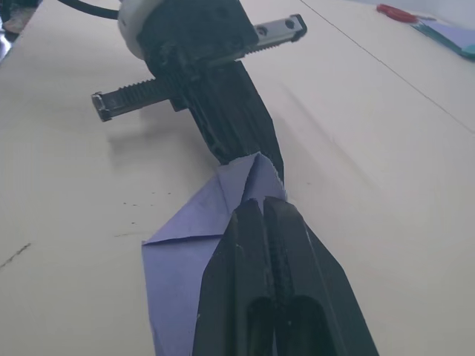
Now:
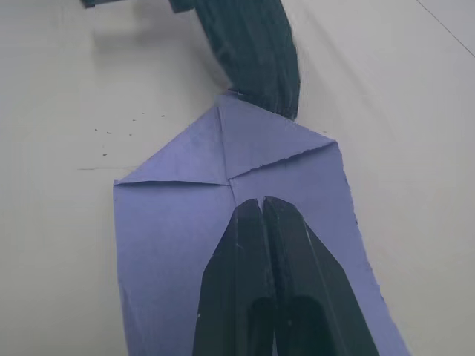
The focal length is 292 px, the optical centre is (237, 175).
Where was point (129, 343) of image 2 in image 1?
out of view
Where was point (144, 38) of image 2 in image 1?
[149, 135]
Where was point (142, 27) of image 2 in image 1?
[147, 127]
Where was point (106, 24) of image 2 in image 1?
[120, 129]
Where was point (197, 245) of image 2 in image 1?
hidden
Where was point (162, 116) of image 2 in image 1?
[170, 193]
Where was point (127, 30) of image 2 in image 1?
[136, 130]
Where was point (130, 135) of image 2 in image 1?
[147, 210]
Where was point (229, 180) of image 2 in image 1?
hidden
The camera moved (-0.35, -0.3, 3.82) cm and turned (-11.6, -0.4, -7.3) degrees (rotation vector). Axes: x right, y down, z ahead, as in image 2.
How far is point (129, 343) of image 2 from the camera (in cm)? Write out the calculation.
Same point in image 1: out of view, so can't triangulate
Depth ≈ 8.2 cm
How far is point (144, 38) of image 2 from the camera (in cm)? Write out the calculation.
Same point in image 1: (149, 135)
Lens distortion: small
Corrected for the turn = (149, 135) rotated by (11.6, 0.4, 7.3) degrees = (156, 61)
Disparity in y = 61 - 38 = 23 px
Pixels from centre = 61 - 175 = -114 px
Depth = (focal length * move down - pixels from centre * move ahead) / disparity = (292 * (-0.3) - (-114) * 3.82) / 23 = (-87.6 - (-435.48)) / 23 = 347.88 / 23 = 15.1 cm
